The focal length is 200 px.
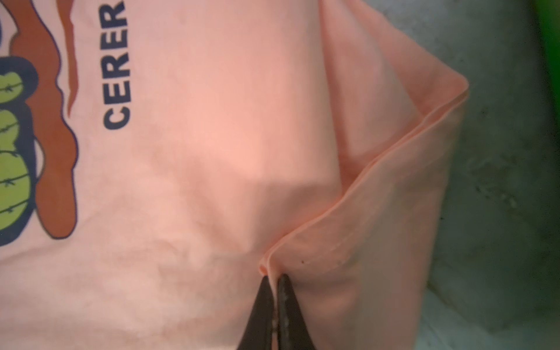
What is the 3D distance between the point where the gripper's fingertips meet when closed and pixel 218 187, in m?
0.051

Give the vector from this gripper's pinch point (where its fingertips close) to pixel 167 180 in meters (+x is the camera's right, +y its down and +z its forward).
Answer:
(-0.053, -0.047, 0.004)

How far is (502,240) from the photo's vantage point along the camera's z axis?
10.1 cm

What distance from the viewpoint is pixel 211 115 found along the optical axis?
0.318 feet

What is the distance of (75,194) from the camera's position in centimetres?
9.9

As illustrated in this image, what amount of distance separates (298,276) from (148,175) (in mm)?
86

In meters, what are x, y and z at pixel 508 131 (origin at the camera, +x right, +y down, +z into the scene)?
(0.125, -0.021, 0.106)

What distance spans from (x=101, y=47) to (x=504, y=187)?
22.4 centimetres

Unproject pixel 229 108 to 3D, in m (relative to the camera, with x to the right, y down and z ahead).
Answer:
(-0.022, -0.029, 0.094)

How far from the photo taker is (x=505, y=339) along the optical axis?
0.098 metres

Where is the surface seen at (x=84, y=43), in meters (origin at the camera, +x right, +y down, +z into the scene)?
(-0.103, -0.065, 0.105)

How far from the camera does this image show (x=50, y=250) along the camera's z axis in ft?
0.318

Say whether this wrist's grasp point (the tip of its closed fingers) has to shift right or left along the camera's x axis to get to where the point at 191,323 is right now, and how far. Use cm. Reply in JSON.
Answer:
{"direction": "left", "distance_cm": 3.9}

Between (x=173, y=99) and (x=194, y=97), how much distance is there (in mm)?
12

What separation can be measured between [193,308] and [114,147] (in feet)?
0.279

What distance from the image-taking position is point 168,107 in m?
0.101

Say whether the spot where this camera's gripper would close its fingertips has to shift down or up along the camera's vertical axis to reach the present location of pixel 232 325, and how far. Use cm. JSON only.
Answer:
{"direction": "down", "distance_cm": 1.8}

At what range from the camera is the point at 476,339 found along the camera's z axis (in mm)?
98

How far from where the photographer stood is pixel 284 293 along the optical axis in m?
0.079

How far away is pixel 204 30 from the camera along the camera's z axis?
0.329 ft

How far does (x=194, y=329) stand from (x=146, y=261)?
0.038m
